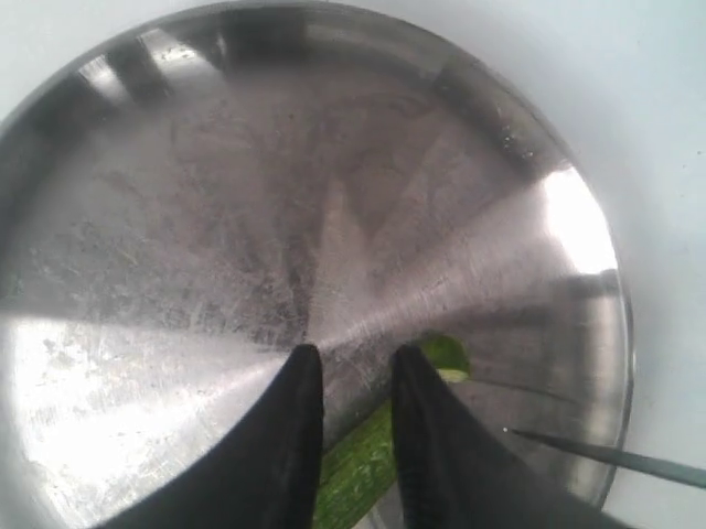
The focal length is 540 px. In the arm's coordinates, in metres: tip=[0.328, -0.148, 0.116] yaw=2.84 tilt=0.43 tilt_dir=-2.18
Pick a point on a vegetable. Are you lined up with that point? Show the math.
Vegetable: at (359, 470)
Where the gripper would land: (323, 335)
Gap right in the image ≈ 0.011 m
Gap up in the image ≈ -0.044 m
Image right, in the arm's axes = (cos(yaw), sin(yaw)) = (cos(2.84), sin(2.84)) = (-0.955, 0.297)
Image up, in the arm's axes = (-sin(yaw), cos(yaw)) = (-0.297, -0.955)
Move = gap right · image right + gap up · image up = 0.011 · (-0.955, 0.297) + (-0.044) · (-0.297, -0.955) = (0.003, 0.045) m
Goal = tip + move = (0.328, -0.148) + (0.003, 0.045) = (0.331, -0.103) m
Length of the move = √(0.003² + 0.045²) = 0.045 m
Lined up (within 0.02 m)? 0.045 ≥ 0.02, so no
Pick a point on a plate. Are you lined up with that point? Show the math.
Plate: at (166, 165)
Where the gripper would land: (323, 335)
Gap right in the image ≈ -0.060 m
Gap up in the image ≈ 0.064 m
Image right, in the arm's axes = (cos(yaw), sin(yaw)) = (cos(2.84), sin(2.84)) = (-0.955, 0.297)
Image up, in the arm's axes = (-sin(yaw), cos(yaw)) = (-0.297, -0.955)
Move = gap right · image right + gap up · image up = -0.060 · (-0.955, 0.297) + 0.064 · (-0.297, -0.955) = (0.038, -0.079) m
Goal = tip + move = (0.328, -0.148) + (0.038, -0.079) = (0.366, -0.227) m
Length of the move = √(0.038² + (-0.079)²) = 0.088 m
Lined up (within 0.02 m)? 0.088 ≥ 0.02, so no
